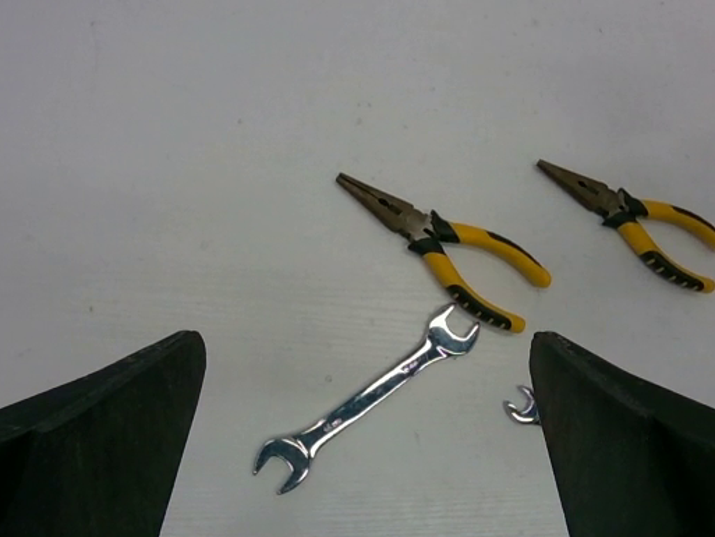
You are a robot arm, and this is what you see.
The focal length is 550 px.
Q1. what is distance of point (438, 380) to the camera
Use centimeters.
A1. About 35.7 cm

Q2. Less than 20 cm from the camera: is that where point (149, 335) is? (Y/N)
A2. N

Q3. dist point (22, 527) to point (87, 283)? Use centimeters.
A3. About 29.3 cm

